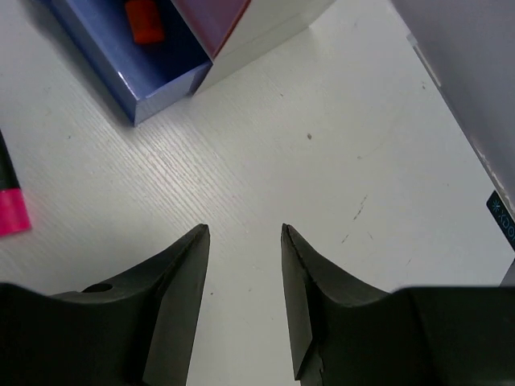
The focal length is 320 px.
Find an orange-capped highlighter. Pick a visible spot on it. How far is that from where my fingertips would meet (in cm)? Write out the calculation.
Where the fingertips would meet: at (244, 232), depth: about 14.9 cm
Orange-capped highlighter: at (142, 11), depth: about 27.2 cm
Ahead = object depth - fingertip depth = 27.2 - 14.9 = 12.3 cm
Right of the fingertips: about -9.5 cm
Down from the fingertips: about -17.9 cm
Total distance = sqrt(ahead^2 + right^2 + down^2) = sqrt(12.3^2 + (-9.5)^2 + (-17.9)^2) = 23.7 cm
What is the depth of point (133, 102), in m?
0.22
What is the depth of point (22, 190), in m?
0.25
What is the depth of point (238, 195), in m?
0.32
